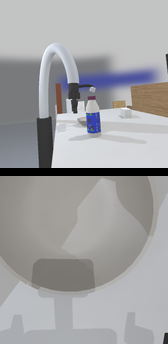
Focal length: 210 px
[request] Say the depth of pixel <141, 217>.
[reply] About 137 mm
[request] From this vantage point, how far off is pixel <40, 201>?
[reply] About 146 mm
[request] As seen in the photo, which lies farther from the camera: pixel <25, 303> or pixel <64, 271>?
[reply] Pixel <25, 303>
[request] Camera distance of pixel <64, 303>?
[reply] About 185 mm
